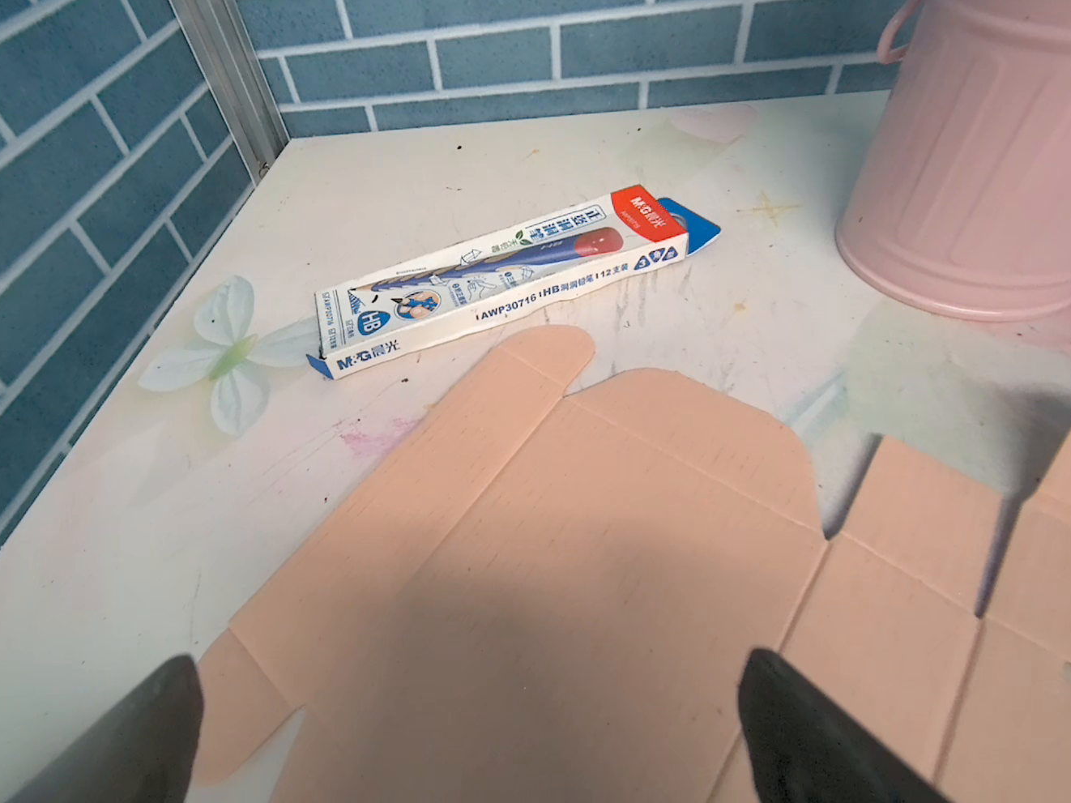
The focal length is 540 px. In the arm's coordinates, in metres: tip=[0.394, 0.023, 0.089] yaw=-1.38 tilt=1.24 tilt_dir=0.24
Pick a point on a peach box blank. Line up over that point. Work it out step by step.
Peach box blank: at (550, 546)
Going straight down, the gripper lands at: (503, 777)
Gap right in the picture ~ 0.020 m
Gap up in the picture ~ 0.062 m
Picture right, in the arm's axes = (cos(yaw), sin(yaw)) = (cos(-1.38), sin(-1.38)) = (0.190, -0.982)
Picture up, in the arm's axes = (-sin(yaw), cos(yaw)) = (0.982, 0.190)
Move = gap right * picture right + gap up * picture up = 0.020 * (0.190, -0.982) + 0.062 * (0.982, 0.190) = (0.065, -0.008) m
New position = tip + move = (0.394, 0.023) + (0.065, -0.008) = (0.459, 0.015) m
Distance to move = sqrt(0.065**2 + (-0.008)**2) = 0.065 m
Lined up already (within 0.02 m)? 0.065 >= 0.02, so no
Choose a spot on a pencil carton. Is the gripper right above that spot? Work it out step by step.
Pencil carton: at (509, 277)
Going straight down, the gripper lands at: (503, 777)
Gap right in the picture ~ 0.016 m
Gap up in the picture ~ 0.186 m
Picture right, in the arm's axes = (cos(yaw), sin(yaw)) = (cos(-1.38), sin(-1.38)) = (0.190, -0.982)
Picture up, in the arm's axes = (-sin(yaw), cos(yaw)) = (0.982, 0.190)
Move = gap right * picture right + gap up * picture up = 0.016 * (0.190, -0.982) + 0.186 * (0.982, 0.190) = (0.186, 0.020) m
New position = tip + move = (0.394, 0.023) + (0.186, 0.020) = (0.580, 0.043) m
Distance to move = sqrt(0.186**2 + 0.020**2) = 0.187 m
Lined up (within 0.02 m)? 0.187 >= 0.02, so no
